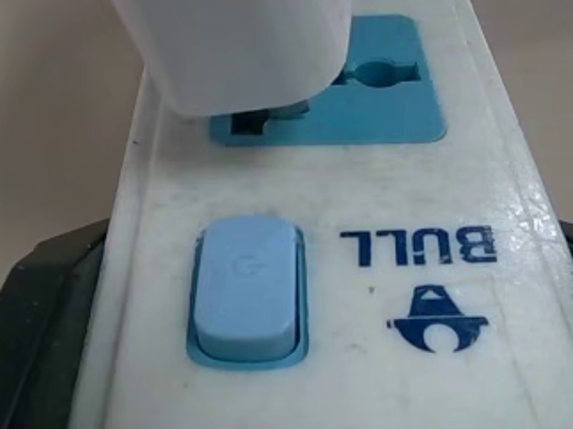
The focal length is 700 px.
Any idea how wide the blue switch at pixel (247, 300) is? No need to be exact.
1 cm
